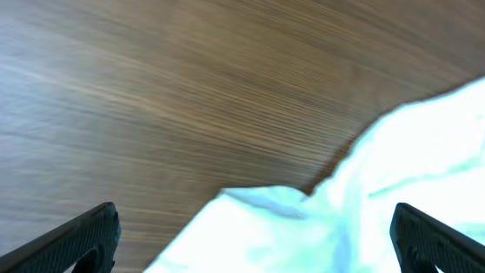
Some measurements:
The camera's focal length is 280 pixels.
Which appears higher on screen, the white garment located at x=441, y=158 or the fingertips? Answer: the white garment located at x=441, y=158
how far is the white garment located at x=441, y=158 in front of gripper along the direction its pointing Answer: approximately 16.8 cm
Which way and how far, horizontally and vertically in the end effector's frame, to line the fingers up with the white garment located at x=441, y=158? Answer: right: 18.9 cm, down: 9.1 cm
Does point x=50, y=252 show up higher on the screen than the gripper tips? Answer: no
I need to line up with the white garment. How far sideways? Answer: right: 18.9 cm
